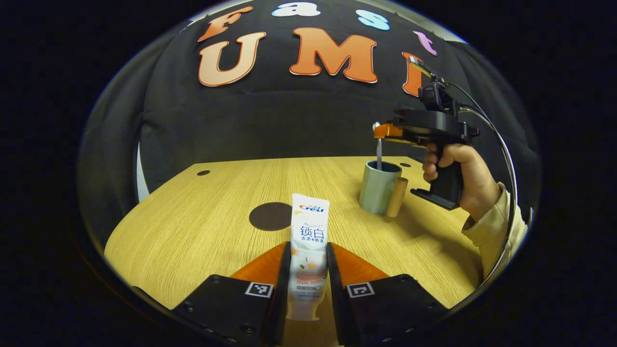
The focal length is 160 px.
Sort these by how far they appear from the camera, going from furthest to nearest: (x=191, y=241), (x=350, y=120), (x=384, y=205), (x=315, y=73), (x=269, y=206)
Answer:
(x=350, y=120), (x=315, y=73), (x=269, y=206), (x=384, y=205), (x=191, y=241)

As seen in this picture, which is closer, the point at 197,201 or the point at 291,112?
the point at 197,201

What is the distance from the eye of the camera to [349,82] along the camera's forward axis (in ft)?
1.61

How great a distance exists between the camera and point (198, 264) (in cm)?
15.5

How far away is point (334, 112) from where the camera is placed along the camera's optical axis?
0.56 metres

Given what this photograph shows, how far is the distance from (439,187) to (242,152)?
0.66m

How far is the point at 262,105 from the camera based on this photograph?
0.51 meters

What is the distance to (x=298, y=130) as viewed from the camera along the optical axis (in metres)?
0.59

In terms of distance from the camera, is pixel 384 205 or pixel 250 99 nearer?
pixel 384 205

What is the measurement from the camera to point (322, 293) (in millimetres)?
99

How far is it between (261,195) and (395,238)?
311 mm

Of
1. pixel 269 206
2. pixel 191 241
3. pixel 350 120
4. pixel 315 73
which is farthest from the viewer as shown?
pixel 350 120

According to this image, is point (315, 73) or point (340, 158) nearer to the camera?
point (315, 73)

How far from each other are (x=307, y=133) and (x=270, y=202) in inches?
15.09

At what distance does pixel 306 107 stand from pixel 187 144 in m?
0.55

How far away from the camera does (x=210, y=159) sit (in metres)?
0.59

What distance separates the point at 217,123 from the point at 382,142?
29.28 inches

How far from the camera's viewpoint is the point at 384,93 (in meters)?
0.53

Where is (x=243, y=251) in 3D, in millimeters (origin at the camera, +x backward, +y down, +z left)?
(-201, 129, 99)

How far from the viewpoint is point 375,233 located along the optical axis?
237 mm

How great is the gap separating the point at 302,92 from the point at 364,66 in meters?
0.31

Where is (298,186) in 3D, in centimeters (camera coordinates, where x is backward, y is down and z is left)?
(-41.1, 2.6, 2.2)

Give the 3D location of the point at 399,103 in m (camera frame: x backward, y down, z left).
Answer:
(-0.558, -0.401, -0.440)
